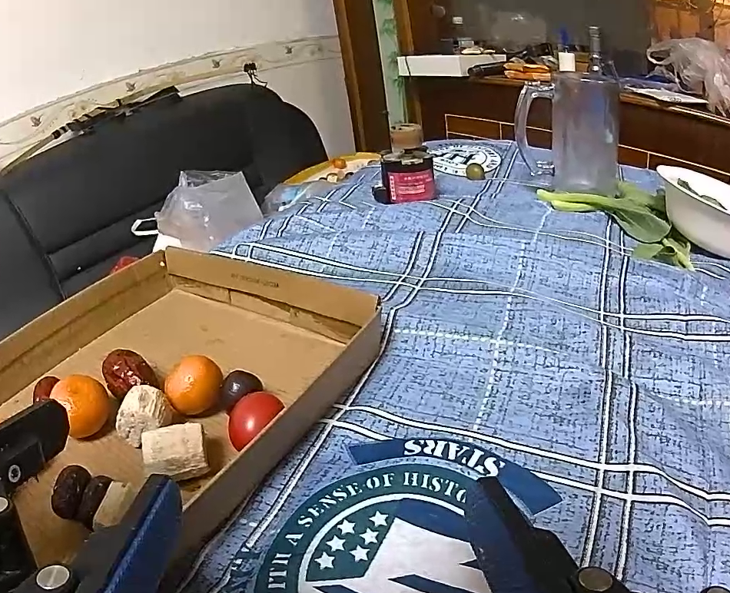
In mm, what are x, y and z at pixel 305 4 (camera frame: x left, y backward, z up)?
(188, -1485, 1083)

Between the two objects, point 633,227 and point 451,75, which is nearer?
point 633,227

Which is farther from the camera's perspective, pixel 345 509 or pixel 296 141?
pixel 296 141

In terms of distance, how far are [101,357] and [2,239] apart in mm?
814

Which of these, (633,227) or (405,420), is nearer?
(405,420)

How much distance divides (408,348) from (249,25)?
1489mm

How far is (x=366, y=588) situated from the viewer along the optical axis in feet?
0.514

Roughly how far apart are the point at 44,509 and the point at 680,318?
0.412 m

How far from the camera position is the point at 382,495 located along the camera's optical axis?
19.4cm

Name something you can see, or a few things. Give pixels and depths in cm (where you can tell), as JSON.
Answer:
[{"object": "dark jar", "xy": [407, 176], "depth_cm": 48.8}, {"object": "white bowl", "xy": [721, 222]}, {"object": "clear pitcher", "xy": [582, 134]}, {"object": "tray", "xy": [329, 356]}]

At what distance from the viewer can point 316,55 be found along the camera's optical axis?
1.578 meters

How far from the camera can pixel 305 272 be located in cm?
39.0

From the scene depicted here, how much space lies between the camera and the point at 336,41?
1622 mm

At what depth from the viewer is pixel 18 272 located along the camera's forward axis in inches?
32.47

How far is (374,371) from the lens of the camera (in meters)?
0.276

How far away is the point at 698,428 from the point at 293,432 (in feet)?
0.722

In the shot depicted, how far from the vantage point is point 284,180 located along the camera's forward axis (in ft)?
4.217

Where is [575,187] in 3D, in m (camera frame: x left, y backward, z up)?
(-0.236, -0.482, 0.126)
